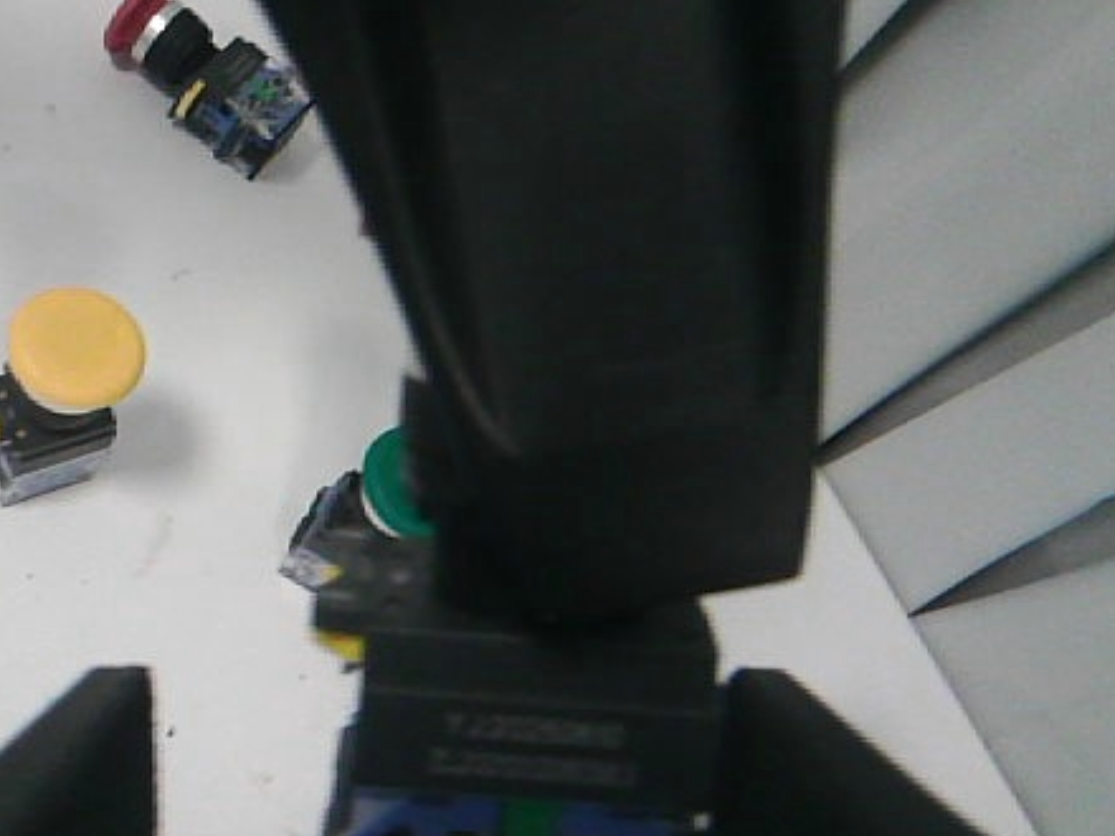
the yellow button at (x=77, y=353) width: 4 centimetres.
